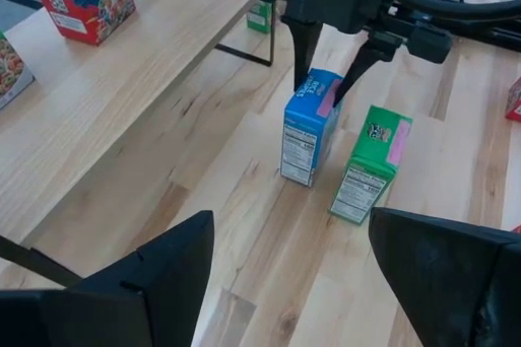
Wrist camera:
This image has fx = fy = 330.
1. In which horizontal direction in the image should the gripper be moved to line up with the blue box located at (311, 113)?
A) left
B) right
B) right
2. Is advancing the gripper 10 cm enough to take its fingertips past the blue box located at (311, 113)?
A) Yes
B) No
B) No
